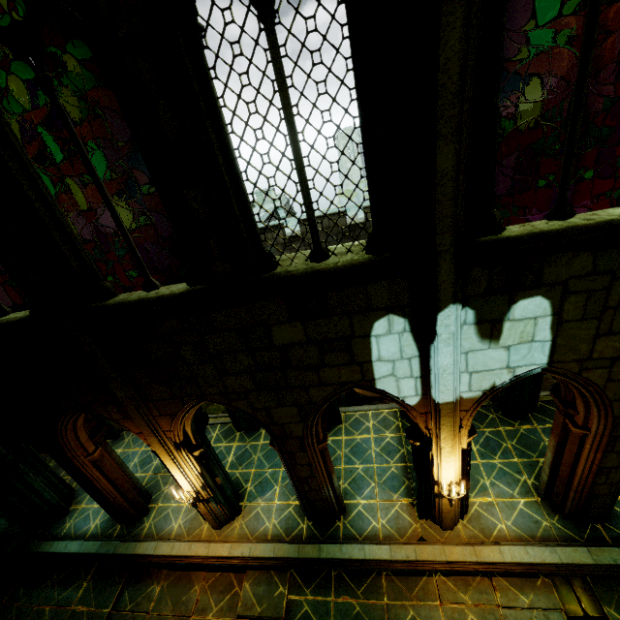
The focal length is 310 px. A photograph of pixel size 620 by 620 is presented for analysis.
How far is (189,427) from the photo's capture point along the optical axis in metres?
6.96

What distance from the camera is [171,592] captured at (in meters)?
7.78

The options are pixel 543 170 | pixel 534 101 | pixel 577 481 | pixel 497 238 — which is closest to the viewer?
pixel 497 238

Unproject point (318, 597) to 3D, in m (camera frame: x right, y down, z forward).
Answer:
(0.19, 6.51, 7.03)

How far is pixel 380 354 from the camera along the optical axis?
507cm

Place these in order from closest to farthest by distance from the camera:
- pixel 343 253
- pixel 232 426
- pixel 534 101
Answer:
pixel 343 253 < pixel 232 426 < pixel 534 101

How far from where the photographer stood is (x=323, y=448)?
22.3 ft

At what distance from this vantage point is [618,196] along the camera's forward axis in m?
3.89

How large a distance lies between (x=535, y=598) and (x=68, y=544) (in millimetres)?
11867

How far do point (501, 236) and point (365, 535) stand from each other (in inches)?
297

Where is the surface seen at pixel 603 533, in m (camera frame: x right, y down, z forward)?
(6.32, 4.82, 6.69)

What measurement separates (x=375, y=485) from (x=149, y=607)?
248 inches

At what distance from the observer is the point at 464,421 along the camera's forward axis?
18.8ft

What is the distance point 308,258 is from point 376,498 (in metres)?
7.13

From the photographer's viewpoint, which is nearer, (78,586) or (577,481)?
(577,481)

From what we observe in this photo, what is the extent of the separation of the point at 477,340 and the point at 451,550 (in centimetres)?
536

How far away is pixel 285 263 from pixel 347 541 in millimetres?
7084

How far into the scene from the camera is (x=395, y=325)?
4.75 metres

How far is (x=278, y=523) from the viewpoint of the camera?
833cm

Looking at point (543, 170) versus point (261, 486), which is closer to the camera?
point (261, 486)

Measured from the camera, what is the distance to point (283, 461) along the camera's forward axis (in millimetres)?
6965

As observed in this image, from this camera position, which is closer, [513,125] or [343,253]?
[343,253]

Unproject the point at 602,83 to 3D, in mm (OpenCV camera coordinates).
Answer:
(19492, -15095, 20688)
